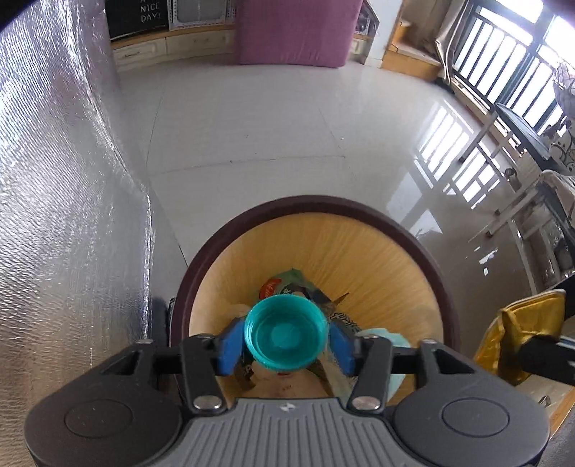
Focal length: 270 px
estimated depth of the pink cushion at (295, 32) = 1132 millimeters.
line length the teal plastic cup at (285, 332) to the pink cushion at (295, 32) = 1698 millimeters.
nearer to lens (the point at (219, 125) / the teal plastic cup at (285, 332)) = The teal plastic cup at (285, 332).
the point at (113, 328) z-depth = 228 millimeters.
